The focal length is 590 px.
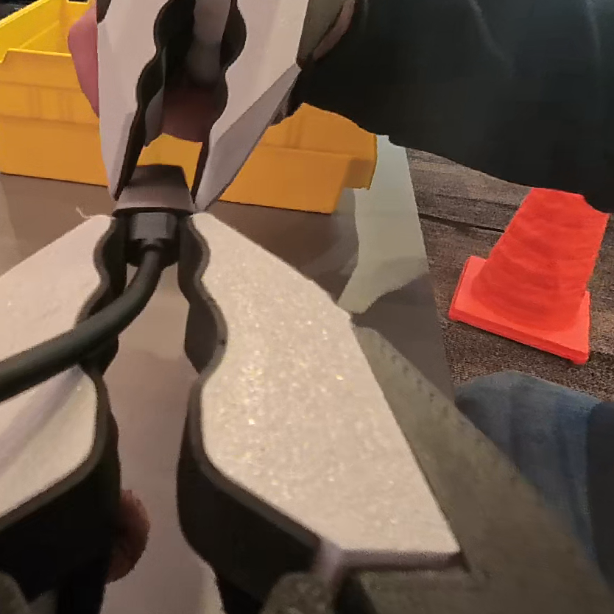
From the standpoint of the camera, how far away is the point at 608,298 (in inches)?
72.46

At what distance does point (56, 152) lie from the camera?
1.340 ft

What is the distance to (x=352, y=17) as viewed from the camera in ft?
0.99

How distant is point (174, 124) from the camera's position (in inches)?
10.05

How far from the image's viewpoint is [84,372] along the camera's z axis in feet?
0.27

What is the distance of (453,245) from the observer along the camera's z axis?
1921 mm

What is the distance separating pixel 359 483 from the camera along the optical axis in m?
0.07

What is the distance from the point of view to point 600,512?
32.8 centimetres

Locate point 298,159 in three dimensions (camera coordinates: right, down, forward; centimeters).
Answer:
(-1.1, -10.5, 42.0)

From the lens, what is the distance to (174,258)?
12.7cm

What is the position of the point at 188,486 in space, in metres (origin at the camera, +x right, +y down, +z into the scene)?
(-0.016, 0.023, 0.077)
